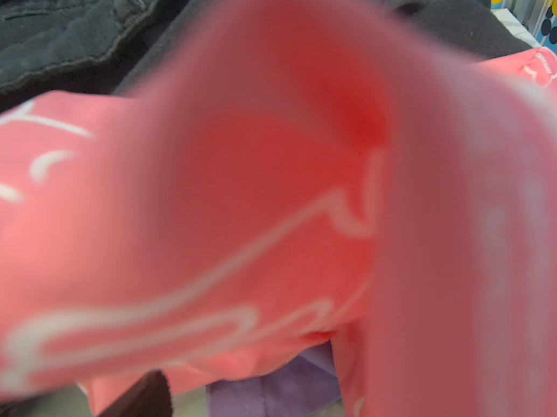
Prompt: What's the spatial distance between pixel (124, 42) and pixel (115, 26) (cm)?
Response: roughly 0.9 centimeters

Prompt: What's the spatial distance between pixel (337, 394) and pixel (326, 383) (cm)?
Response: roughly 0.6 centimeters

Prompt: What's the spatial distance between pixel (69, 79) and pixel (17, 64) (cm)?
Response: roughly 1.9 centimeters

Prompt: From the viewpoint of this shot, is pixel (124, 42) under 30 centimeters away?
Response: yes

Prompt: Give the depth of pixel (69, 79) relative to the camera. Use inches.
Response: roughly 5.7 inches

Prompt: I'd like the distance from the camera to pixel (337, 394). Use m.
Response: roughly 0.163 meters

